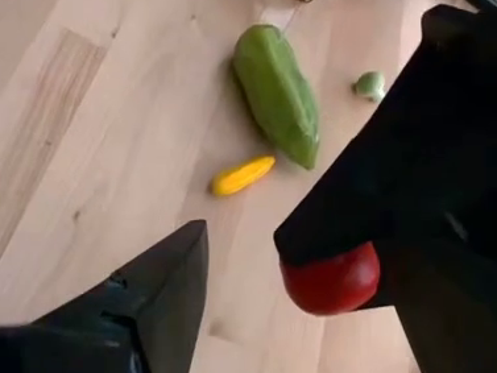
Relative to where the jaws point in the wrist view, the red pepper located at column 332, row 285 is 1.3 cm down.
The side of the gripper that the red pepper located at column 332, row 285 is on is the right.
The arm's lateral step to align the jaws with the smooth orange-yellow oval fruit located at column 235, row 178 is 2.2 cm to the left.
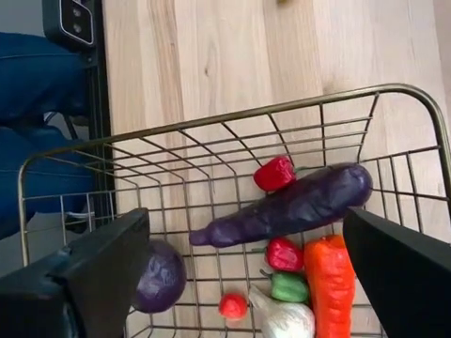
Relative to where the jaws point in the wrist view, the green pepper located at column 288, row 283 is 13.7 cm down.
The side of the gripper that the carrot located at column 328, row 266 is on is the right.
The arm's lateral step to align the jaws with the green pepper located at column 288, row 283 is 5.4 cm to the right.
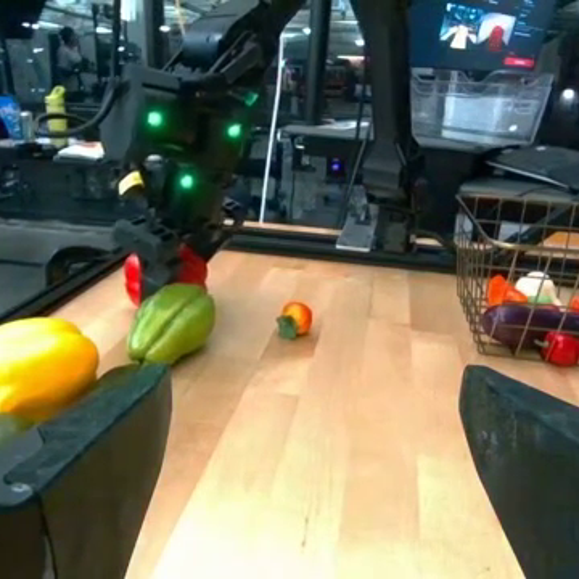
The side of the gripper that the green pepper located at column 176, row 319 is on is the left.
